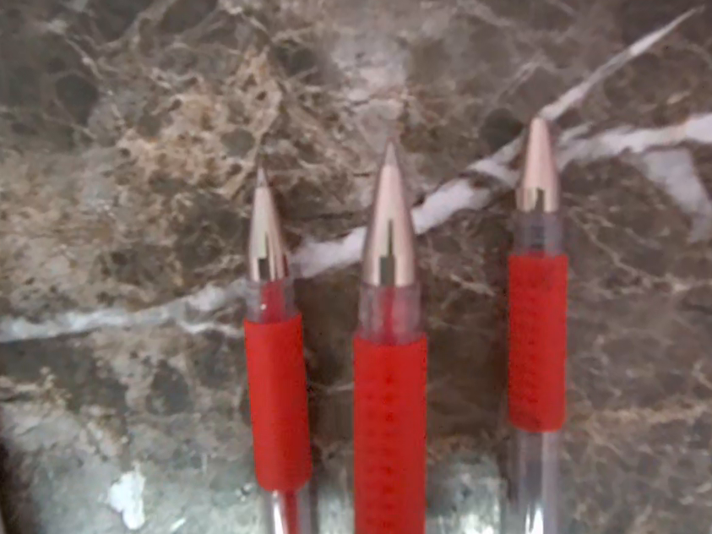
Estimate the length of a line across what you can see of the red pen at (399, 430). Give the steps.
True span ≈ 1.1 cm
Edge pixels: (354, 430), (425, 430)
Apparent span = 425 − 354 = 71 px
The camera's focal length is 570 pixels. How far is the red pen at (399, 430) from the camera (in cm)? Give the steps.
Depth = focal length × true span / apparent span = 570 × 1.1 / 71 = 8.8 cm
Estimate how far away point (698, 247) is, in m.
0.107
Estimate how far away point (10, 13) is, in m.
0.104
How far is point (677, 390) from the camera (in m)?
0.110
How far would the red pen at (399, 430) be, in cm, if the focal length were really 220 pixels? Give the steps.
Depth = focal length × true span / apparent span = 220 × 1.1 / 71 = 3.4 cm
